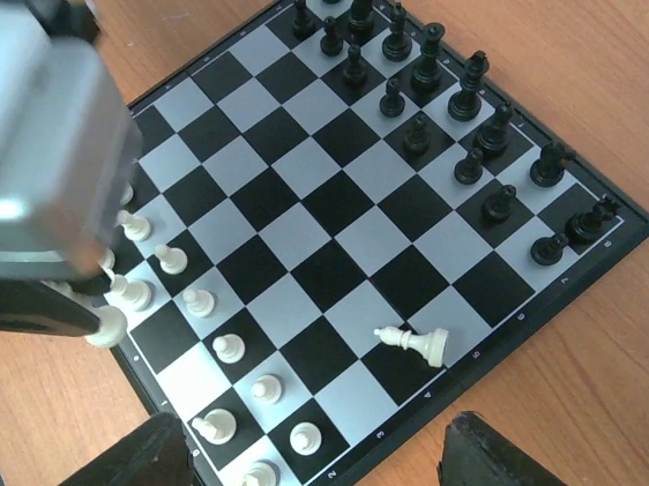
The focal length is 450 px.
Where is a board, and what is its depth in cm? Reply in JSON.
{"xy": [325, 236], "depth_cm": 26.4}
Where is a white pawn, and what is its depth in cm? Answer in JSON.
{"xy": [199, 300], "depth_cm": 24.7}
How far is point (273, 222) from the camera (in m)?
0.27
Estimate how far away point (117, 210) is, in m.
0.09
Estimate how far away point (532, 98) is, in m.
0.29
